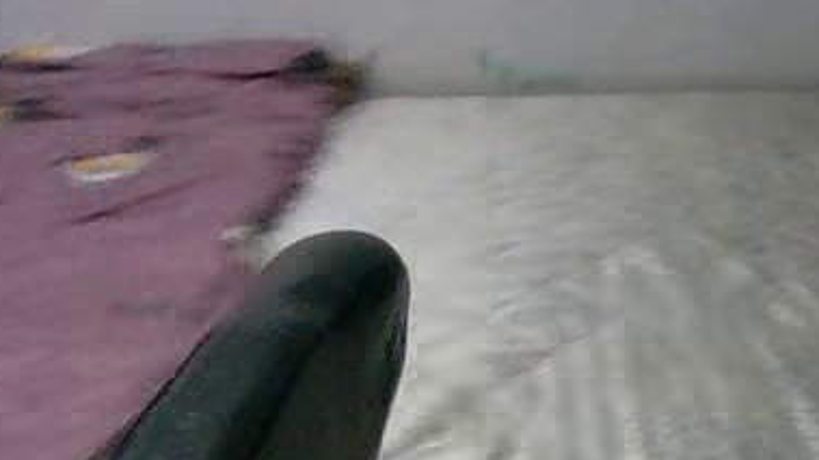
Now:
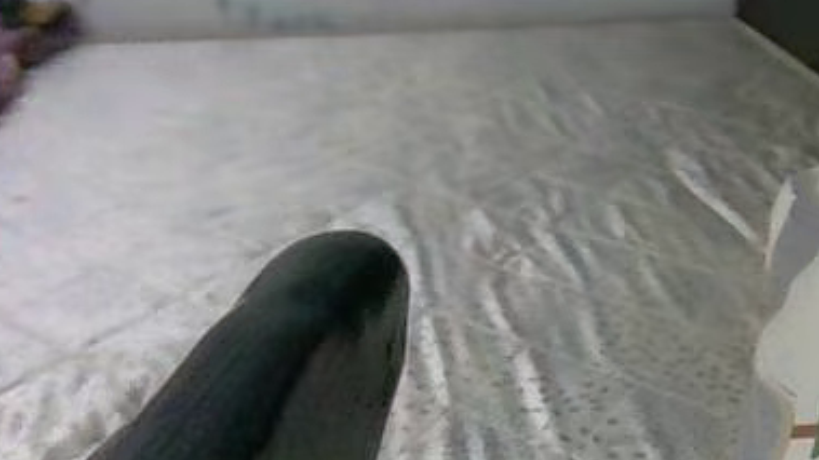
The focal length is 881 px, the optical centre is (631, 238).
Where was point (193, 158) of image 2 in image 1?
[476, 200]
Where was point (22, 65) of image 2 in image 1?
[326, 115]
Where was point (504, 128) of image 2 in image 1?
[743, 183]
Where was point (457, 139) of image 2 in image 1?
[701, 192]
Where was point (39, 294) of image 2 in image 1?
hidden
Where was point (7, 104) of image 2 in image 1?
[319, 148]
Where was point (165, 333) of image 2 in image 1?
[476, 347]
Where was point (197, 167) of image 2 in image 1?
[481, 207]
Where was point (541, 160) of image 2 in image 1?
[782, 214]
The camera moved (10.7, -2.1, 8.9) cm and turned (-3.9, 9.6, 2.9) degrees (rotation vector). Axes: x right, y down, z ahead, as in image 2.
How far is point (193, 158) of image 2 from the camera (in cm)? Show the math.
Same point in image 1: (476, 200)
Lens distortion: small
Corrected for the turn = (476, 200) rotated by (3.9, -9.6, -2.9) degrees = (313, 149)
Shift in x = 313 - 193 = 120 px
Pixels from centre = 313 - 631 = -318 px
Depth = (focal length * move right - pixels from centre * move ahead) / shift = (881 * 10.7 - (-318) * 8.9) / 120 = (9426.7 - (-2830.2)) / 120 = 12256.9 / 120 = 102.1 cm
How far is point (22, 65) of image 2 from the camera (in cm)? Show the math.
Same point in image 1: (326, 115)
Lens distortion: small
Corrected for the turn = (326, 115) rotated by (3.9, -9.6, -2.9) degrees = (136, 62)
Shift in x = 136 - 22 = 114 px
Pixels from centre = 136 - 631 = -495 px
Depth = (focal length * move right - pixels from centre * move ahead) / shift = (881 * 10.7 - (-495) * 8.9) / 114 = (9426.7 - (-4405.5)) / 114 = 13832.2 / 114 = 121.3 cm
